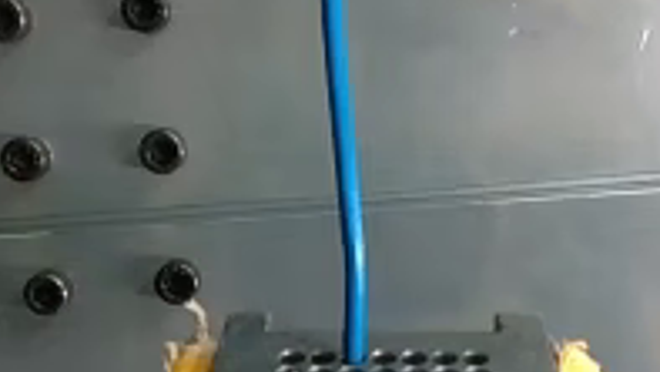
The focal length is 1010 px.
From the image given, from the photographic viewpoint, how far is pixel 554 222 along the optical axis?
223mm

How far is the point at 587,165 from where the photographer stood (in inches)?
8.70

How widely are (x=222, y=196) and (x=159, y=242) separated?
0.060ft

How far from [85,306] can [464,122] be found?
9.6cm

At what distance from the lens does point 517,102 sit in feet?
0.72

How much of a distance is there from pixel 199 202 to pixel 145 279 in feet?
0.07

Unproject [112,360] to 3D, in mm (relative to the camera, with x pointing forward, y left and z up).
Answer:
(235, 51, -41)

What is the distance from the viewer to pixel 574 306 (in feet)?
0.74

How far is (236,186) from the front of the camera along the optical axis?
0.23 metres

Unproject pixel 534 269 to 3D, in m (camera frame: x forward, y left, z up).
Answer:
(0.225, -0.046, -0.019)

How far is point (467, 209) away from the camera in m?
0.22

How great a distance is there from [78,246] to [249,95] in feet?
0.17

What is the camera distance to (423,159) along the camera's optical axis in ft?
0.73

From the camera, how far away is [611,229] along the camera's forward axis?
0.731 feet

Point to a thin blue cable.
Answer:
(336, 68)
